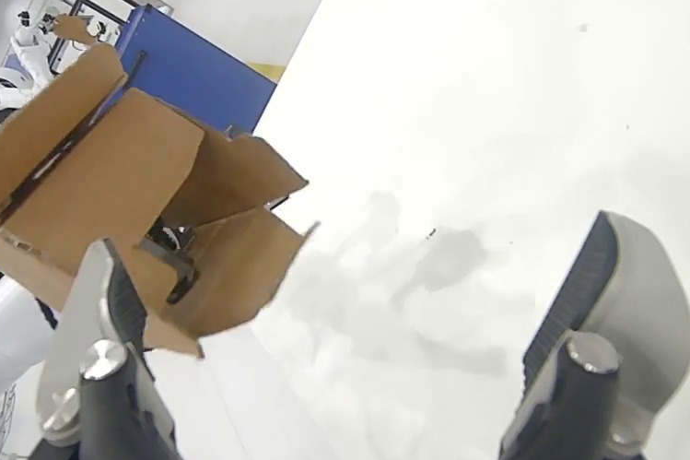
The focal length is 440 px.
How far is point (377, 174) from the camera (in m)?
0.472
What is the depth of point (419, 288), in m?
0.374
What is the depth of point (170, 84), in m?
1.441
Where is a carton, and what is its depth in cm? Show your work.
Pixel: (78, 168)
Edges: (1, 127), (273, 295)
Size in the image = sqrt((273 - 1)^2 + (295 - 127)^2) = 320 px
Real size ≈ 12.2 cm
Depth = focal length * real size / size in the image = 440 * 12.2 / 320 = 16.8 cm
